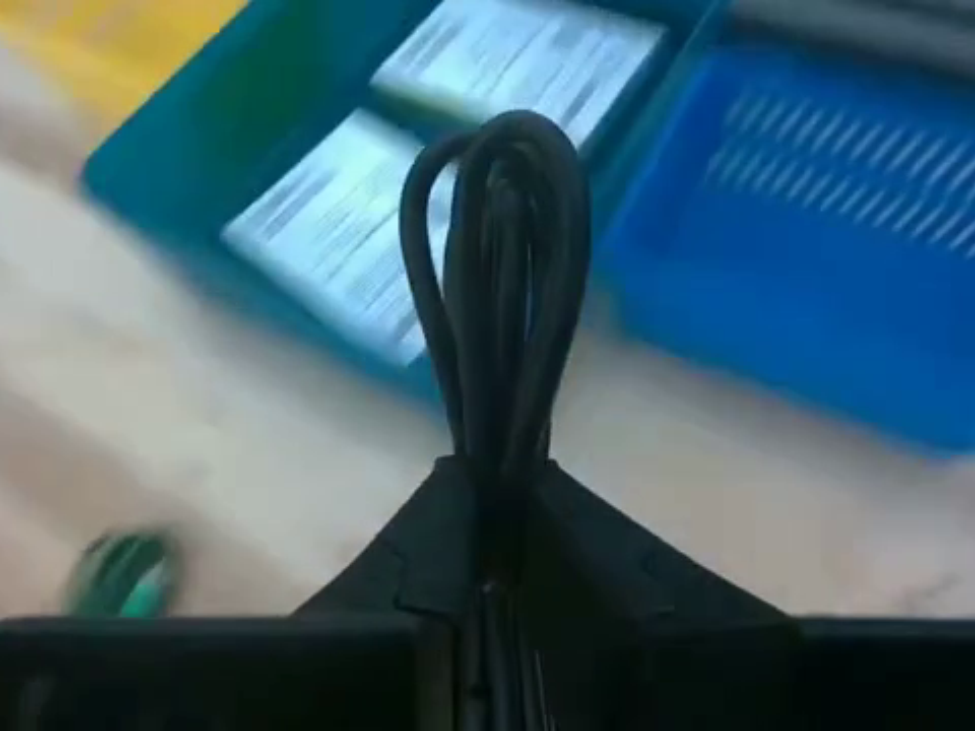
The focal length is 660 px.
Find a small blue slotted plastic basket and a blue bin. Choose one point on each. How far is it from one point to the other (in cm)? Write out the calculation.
Small blue slotted plastic basket: at (843, 250), depth: about 27.2 cm
Blue bin: at (271, 88), depth: about 31.9 cm
Gap in the image plane: about 26.5 cm
Depth gap = 31.9 - 27.2 = 4.7 cm
Total distance = sqrt(gap in the image plane^2 + depth gap^2) = sqrt(26.5^2 + 4.7^2) = 26.9 cm
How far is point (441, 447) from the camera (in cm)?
26.0
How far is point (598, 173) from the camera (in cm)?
30.1
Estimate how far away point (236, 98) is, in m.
0.303
